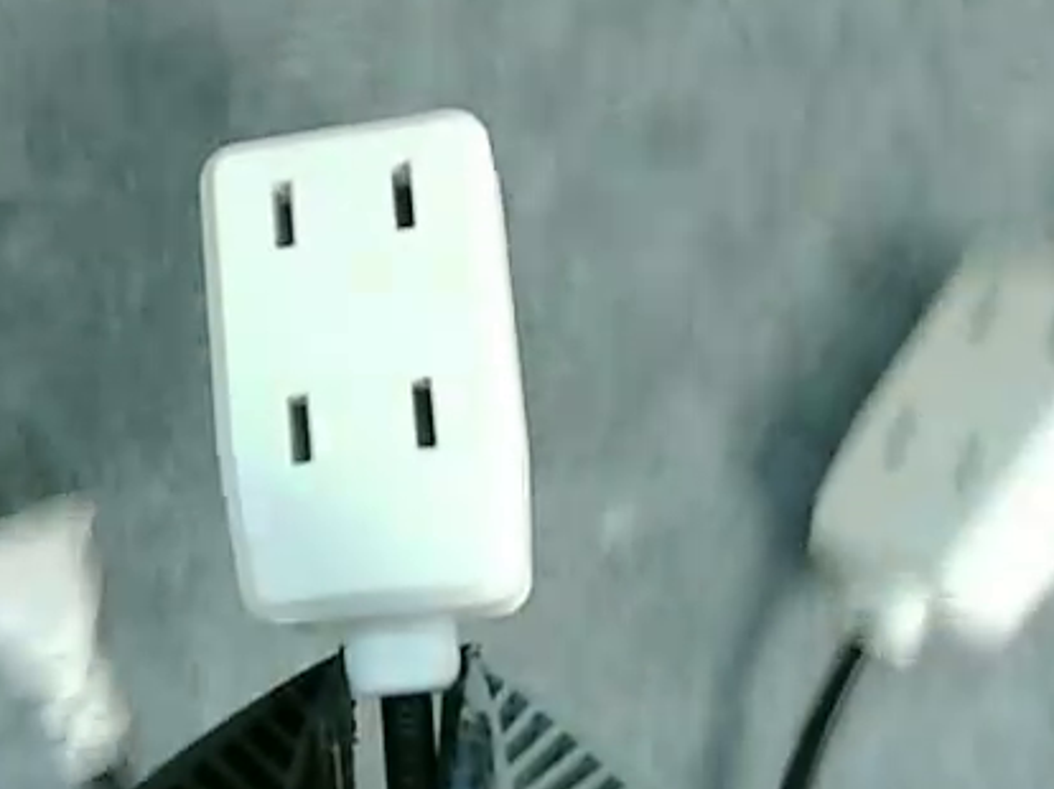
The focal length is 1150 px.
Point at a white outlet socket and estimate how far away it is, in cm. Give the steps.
Position in the image: (370, 385)
Edge pixels: (339, 129), (399, 693)
Size in pixels = sqrt((399 - 339)^2 + (693 - 129)^2) = 567 px
Physical size: about 5.8 cm
Depth = focal length * physical size / size in pixels = 1150 * 5.8 / 567 = 11.8 cm
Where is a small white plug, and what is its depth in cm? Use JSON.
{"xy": [29, 617], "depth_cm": 18.8}
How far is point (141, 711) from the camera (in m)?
0.189
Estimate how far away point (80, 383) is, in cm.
18.6
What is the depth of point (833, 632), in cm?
17.0
